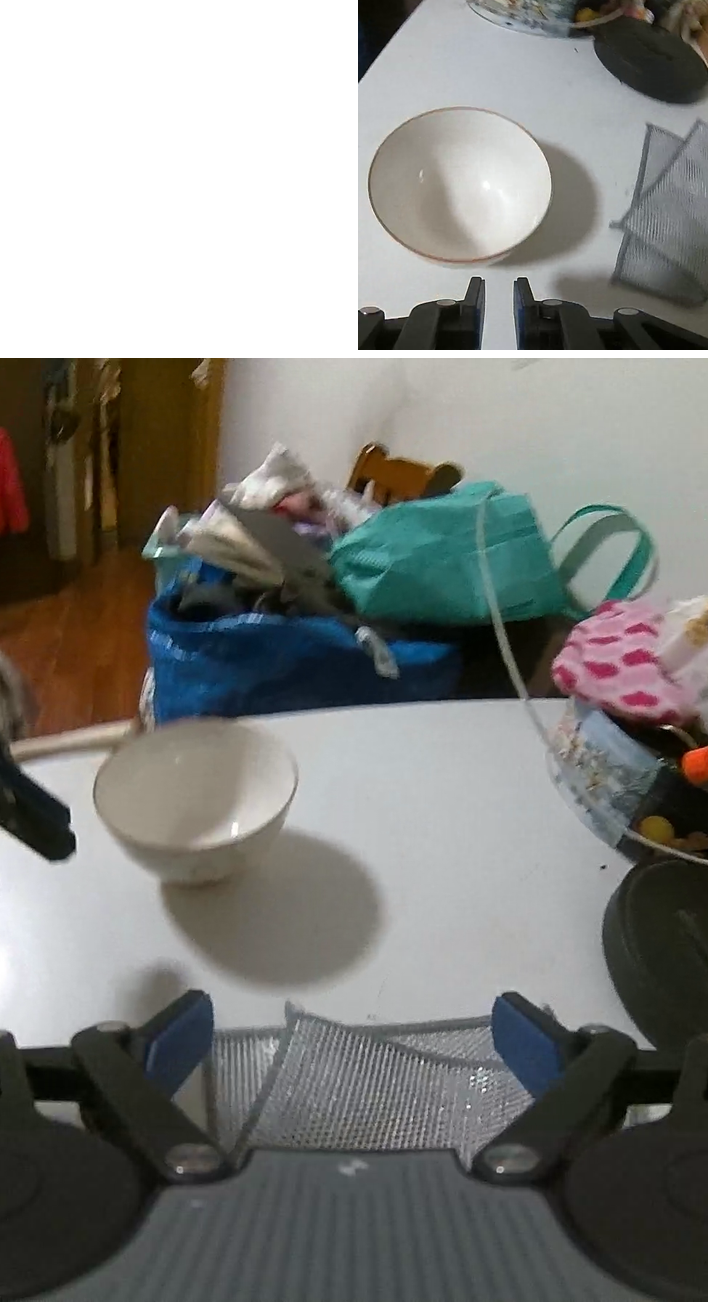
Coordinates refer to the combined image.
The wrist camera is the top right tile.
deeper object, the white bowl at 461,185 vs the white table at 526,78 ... the white table
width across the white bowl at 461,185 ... 11.1 cm
